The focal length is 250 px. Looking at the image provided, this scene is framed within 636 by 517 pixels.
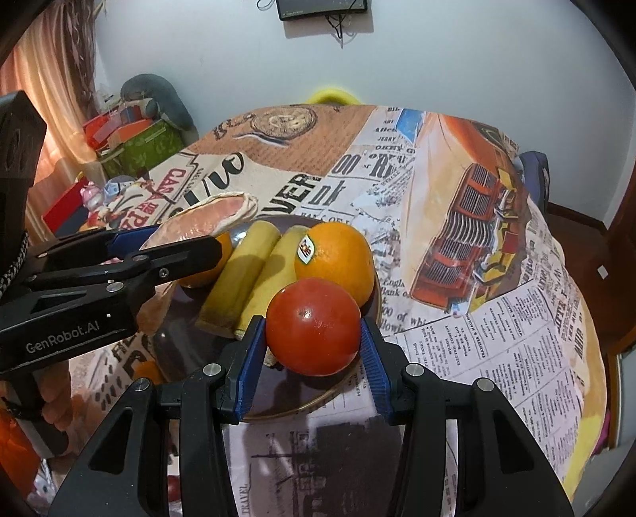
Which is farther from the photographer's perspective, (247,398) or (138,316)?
(138,316)

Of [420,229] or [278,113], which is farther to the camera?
[278,113]

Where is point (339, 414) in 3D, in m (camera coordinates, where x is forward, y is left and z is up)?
(0.140, -0.019, -0.100)

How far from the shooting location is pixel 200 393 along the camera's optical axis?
0.064 meters

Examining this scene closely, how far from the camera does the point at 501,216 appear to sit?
0.234 meters

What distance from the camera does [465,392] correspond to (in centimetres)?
6.3

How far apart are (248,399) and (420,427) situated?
0.057 m

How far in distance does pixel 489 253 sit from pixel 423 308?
0.100 meters

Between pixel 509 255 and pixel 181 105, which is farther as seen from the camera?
pixel 181 105

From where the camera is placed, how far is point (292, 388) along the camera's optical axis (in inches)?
5.76

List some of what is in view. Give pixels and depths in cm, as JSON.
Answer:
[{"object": "red tomato", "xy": [314, 326], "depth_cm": 10.0}]

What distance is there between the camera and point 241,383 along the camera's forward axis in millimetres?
73

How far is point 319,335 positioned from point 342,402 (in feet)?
0.261

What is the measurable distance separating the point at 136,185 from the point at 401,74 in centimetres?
113.9

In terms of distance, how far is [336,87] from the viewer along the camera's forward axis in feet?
3.167

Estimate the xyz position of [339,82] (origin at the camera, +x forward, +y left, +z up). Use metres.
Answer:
(0.941, -0.139, 0.865)

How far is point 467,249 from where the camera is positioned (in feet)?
0.671

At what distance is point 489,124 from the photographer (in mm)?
835
